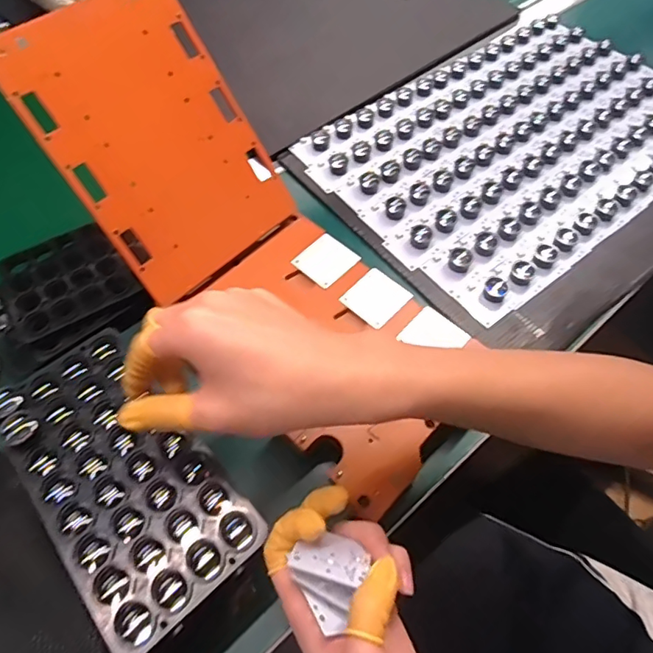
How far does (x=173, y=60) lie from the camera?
415 mm

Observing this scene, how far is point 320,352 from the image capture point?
0.287 m

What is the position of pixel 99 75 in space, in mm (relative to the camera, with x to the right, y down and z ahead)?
(-178, -198, 387)

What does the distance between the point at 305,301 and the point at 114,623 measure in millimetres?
262

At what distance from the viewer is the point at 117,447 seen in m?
0.356

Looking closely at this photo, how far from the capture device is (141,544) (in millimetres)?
323

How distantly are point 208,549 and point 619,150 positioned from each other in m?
0.578

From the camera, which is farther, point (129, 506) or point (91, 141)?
point (91, 141)

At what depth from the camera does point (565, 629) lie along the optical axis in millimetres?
459

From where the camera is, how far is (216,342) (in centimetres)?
27.1

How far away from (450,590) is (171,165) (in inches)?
16.66

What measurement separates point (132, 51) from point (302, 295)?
0.245 meters

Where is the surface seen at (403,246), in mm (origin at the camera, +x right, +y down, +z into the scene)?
(77, -83, 525)

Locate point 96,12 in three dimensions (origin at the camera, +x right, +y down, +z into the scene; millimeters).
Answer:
(-179, -244, 379)

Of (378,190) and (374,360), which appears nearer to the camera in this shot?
(374,360)

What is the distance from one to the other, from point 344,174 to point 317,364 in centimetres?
35.0

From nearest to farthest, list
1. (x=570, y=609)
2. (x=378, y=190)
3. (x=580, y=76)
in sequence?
(x=570, y=609), (x=378, y=190), (x=580, y=76)

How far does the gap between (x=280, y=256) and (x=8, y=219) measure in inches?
20.85

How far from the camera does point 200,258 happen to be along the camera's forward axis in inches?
17.67

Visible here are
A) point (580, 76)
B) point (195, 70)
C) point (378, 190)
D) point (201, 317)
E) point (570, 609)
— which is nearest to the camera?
point (201, 317)

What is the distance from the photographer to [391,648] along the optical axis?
31.8 cm

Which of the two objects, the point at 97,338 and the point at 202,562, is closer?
the point at 202,562

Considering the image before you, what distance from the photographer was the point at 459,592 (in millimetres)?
461
